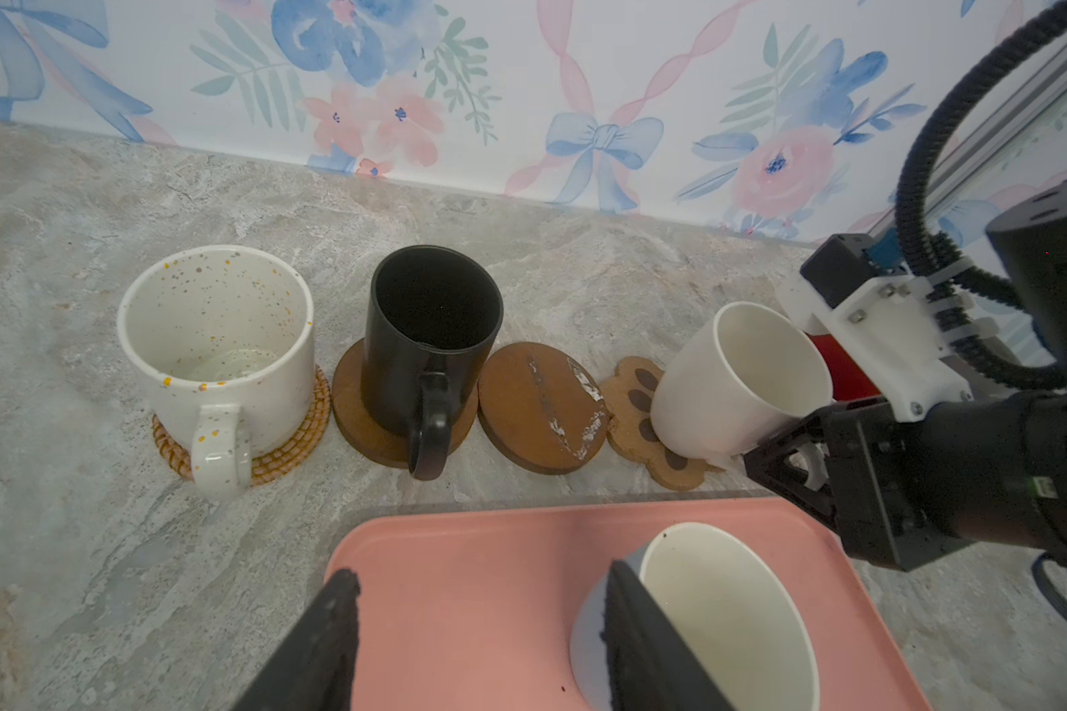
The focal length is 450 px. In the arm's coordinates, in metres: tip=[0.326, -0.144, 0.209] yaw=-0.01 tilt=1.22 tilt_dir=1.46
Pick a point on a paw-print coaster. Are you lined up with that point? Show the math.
Paw-print coaster: at (635, 399)
Spot straight below the gripper: (383, 693)
Offset right in the picture: about 0.191 m
Offset up in the picture: about 0.193 m
Picture right, in the arm's axes = (cos(yaw), sin(yaw)) = (cos(-0.01), sin(-0.01)) = (1.000, -0.010)
Picture up, in the arm's axes = (-sin(yaw), cos(yaw)) = (0.010, 1.000)
Move = offset right * picture right + offset up * picture up = 0.191 * (1.000, -0.010) + 0.193 * (0.010, 1.000) = (0.193, 0.191) m
Target = tip + move = (0.326, -0.144) + (0.193, 0.191) = (0.519, 0.047) m
Distance to move = sqrt(0.193^2 + 0.191^2) = 0.272 m
Lined up (within 0.02 m)? 0.272 >= 0.02, so no
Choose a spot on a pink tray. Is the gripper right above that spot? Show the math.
Pink tray: at (468, 567)
Spot straight below the gripper: (383, 693)
Offset right in the picture: about 0.044 m
Offset up in the picture: about 0.059 m
Picture right, in the arm's axes = (cos(yaw), sin(yaw)) = (cos(-0.01), sin(-0.01)) = (1.000, -0.010)
Picture up, in the arm's axes = (-sin(yaw), cos(yaw)) = (0.010, 1.000)
Move = offset right * picture right + offset up * picture up = 0.044 * (1.000, -0.010) + 0.059 * (0.010, 1.000) = (0.045, 0.059) m
Target = tip + move = (0.326, -0.144) + (0.045, 0.059) = (0.371, -0.085) m
Distance to move = sqrt(0.045^2 + 0.059^2) = 0.074 m
Lined up (within 0.02 m)? 0.074 >= 0.02, so no
